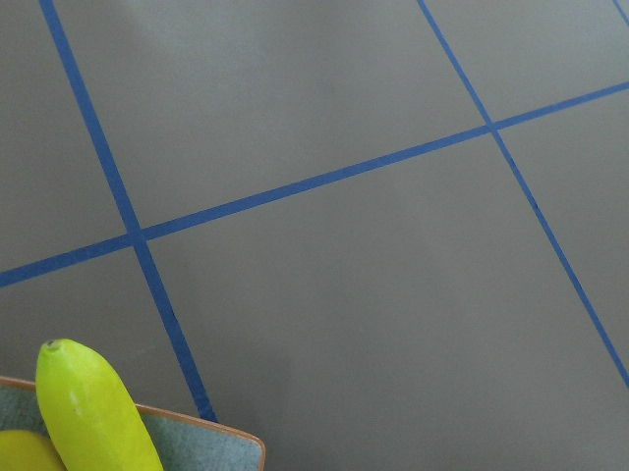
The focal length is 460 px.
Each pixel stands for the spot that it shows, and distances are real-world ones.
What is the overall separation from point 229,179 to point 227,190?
1.1 cm

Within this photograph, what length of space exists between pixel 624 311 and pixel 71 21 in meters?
0.62

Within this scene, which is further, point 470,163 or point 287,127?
point 470,163

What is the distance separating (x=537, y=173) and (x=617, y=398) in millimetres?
255

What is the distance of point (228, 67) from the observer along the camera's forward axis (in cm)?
42.2

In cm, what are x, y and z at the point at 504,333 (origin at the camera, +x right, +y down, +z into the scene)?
(18.4, 9.3, 44.1)

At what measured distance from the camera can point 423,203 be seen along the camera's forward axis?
17.90 inches

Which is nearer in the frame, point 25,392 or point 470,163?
point 25,392

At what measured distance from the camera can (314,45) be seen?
46.7 centimetres

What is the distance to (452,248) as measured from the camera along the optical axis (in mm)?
450

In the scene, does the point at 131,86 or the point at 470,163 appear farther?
the point at 470,163

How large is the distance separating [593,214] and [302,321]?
391 mm

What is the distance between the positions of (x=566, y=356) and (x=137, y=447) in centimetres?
41.3

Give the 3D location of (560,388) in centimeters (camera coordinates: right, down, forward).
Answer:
(24.1, 14.8, 44.6)

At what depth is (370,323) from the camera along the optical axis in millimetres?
395

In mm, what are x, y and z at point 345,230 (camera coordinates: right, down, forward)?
(28, -7, 414)

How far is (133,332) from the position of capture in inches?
12.82

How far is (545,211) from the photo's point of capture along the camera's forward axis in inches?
20.20

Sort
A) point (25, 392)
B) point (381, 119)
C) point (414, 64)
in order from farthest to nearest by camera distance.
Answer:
point (414, 64), point (381, 119), point (25, 392)

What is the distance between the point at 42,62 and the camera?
0.36 meters

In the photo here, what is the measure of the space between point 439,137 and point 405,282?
17.2 cm

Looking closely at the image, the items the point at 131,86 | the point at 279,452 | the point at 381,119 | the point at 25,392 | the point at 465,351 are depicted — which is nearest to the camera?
the point at 25,392

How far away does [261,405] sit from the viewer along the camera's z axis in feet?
1.12
